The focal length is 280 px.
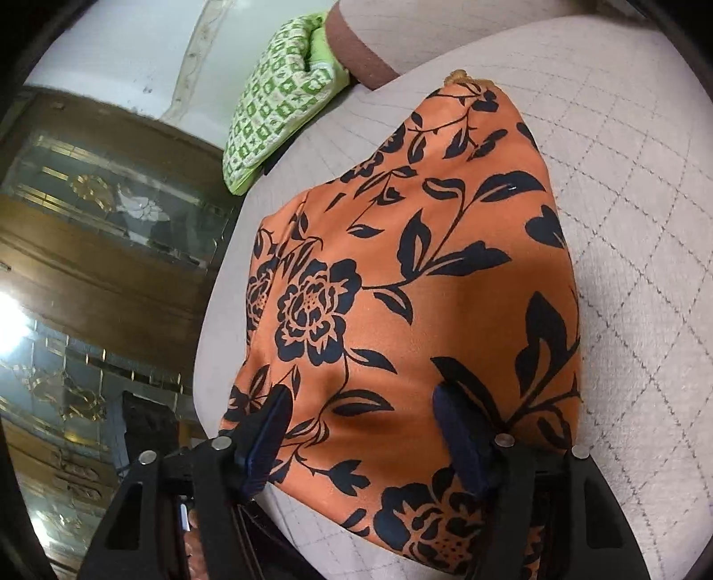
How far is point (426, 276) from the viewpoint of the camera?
127 millimetres

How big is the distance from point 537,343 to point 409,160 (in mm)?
151

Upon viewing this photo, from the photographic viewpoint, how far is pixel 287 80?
44.0cm

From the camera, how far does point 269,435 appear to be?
0.087 meters

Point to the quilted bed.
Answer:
[624,222]

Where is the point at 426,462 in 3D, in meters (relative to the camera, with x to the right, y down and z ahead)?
(0.027, 0.062, 0.097)

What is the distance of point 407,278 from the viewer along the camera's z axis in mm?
135

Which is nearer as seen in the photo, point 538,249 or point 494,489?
point 494,489

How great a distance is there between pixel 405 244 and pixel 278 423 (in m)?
0.107

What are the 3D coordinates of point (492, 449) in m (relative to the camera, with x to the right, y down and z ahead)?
(0.041, 0.044, 0.070)

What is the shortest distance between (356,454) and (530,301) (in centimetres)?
10.0

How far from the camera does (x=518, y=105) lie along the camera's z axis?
0.570 ft

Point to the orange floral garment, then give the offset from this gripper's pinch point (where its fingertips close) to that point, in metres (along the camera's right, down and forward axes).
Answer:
(415,286), offset (0.026, -0.047, 0.001)

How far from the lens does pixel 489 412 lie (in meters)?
0.092

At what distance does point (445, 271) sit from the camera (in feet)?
0.396

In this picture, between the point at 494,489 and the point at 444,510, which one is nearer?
the point at 494,489

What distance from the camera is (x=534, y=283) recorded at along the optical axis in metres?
0.093

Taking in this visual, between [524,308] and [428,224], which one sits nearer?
[524,308]

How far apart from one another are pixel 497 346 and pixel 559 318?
0.028 metres
